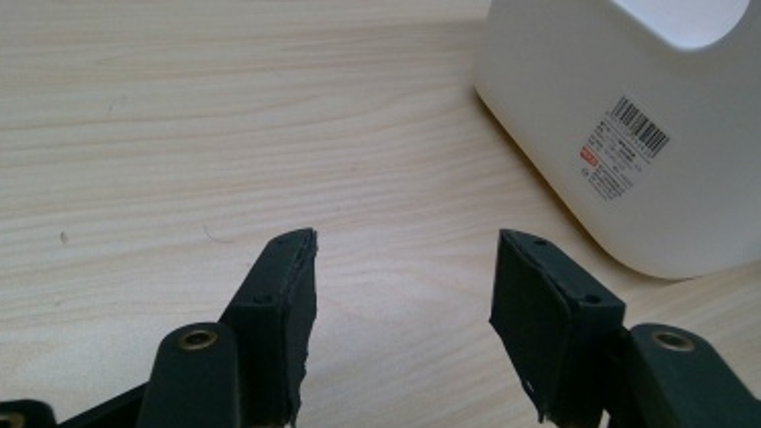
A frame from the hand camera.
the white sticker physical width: 3.4 cm.
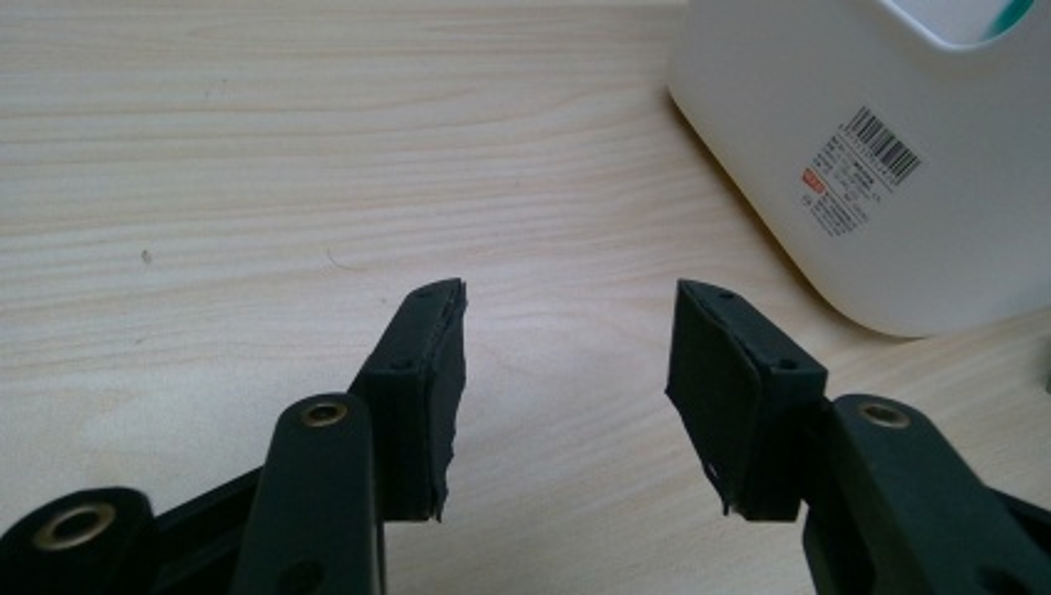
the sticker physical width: 3.4 cm.
